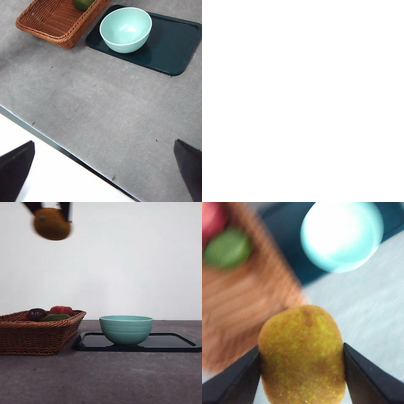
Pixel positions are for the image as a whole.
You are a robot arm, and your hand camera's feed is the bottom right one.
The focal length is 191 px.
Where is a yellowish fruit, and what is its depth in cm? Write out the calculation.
Pixel: (303, 355)
Edges: (261, 358), (342, 352)
Apparent size = sqrt((342 - 261)^2 + (358 - 352)^2) = 81 px
Physical size: about 4.8 cm
Depth = focal length * physical size / apparent size = 191 * 4.8 / 81 = 11.3 cm
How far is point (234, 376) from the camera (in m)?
0.085
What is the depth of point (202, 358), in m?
0.292
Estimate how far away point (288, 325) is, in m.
0.115
